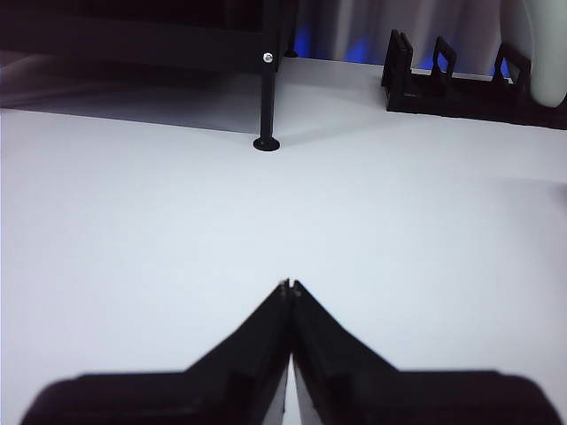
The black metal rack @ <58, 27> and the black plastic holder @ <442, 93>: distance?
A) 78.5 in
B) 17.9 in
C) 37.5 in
B
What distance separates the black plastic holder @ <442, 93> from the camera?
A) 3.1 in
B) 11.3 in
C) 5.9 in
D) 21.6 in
D
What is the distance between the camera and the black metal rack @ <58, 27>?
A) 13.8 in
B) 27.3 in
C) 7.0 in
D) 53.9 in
A
